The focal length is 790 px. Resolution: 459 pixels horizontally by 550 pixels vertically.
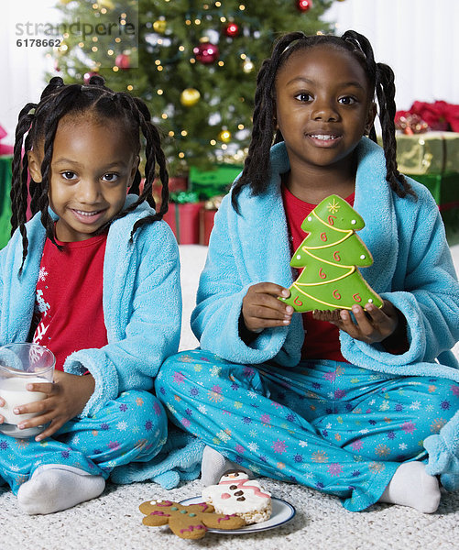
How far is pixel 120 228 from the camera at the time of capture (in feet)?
4.57

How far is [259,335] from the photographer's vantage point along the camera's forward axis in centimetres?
137

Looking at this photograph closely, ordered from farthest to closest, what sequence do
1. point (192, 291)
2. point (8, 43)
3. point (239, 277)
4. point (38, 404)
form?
point (8, 43) > point (192, 291) > point (239, 277) > point (38, 404)

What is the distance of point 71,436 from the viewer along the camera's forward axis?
1297 mm

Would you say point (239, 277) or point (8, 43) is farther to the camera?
point (8, 43)

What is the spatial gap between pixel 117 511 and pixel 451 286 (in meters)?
0.68

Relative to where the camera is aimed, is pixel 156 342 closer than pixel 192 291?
Yes

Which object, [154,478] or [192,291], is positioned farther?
[192,291]

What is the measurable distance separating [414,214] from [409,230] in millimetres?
29

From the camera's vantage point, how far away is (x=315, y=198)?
1.43m

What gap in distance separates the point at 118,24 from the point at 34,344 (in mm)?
2548

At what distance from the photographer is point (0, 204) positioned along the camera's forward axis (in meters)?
3.09

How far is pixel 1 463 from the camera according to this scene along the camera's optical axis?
127 cm

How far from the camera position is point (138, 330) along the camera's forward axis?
4.45 ft

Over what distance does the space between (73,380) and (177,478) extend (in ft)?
0.81

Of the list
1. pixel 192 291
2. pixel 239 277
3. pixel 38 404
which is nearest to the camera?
pixel 38 404

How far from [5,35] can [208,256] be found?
329cm

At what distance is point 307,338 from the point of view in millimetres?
1441

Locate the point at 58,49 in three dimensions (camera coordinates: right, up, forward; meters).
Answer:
(-0.79, 1.04, 3.62)

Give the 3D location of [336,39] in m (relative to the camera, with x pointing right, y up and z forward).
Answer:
(0.18, 0.40, 1.36)

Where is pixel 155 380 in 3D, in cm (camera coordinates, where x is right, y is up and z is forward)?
(-13, -18, 137)

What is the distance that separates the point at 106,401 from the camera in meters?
1.29

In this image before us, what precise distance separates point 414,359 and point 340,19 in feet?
12.7
